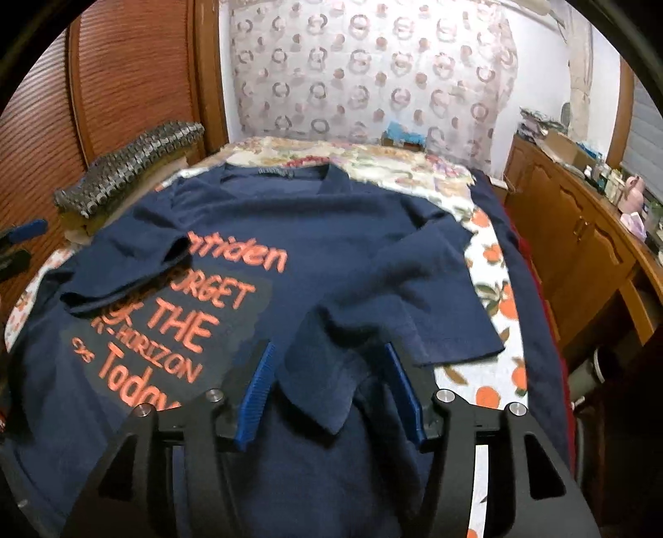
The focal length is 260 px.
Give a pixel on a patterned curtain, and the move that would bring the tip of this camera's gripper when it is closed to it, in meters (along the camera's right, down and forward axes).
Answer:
[373,74], offset (0.320, -1.554, 1.277)

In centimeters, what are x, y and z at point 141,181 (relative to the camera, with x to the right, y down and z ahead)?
(-31.5, -17.0, 32.3)

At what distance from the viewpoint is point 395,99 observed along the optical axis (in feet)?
4.926

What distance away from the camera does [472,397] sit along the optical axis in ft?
0.418

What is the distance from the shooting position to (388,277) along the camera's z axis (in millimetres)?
166

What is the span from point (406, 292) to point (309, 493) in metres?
0.136

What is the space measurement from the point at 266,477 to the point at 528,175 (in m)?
1.952

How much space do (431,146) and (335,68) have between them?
951 millimetres

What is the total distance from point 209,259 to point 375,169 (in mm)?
970

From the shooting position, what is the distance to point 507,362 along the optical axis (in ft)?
0.472

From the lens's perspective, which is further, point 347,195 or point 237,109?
point 237,109

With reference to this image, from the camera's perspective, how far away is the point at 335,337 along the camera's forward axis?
5.62 inches

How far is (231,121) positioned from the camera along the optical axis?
187.8cm

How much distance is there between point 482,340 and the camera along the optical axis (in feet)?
0.497

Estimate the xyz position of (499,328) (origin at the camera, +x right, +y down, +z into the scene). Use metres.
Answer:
(0.130, 0.035, 0.164)

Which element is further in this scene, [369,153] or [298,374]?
[369,153]

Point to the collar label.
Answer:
(273,171)

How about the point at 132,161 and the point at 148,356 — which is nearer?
the point at 148,356

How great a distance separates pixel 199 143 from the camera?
113.1cm
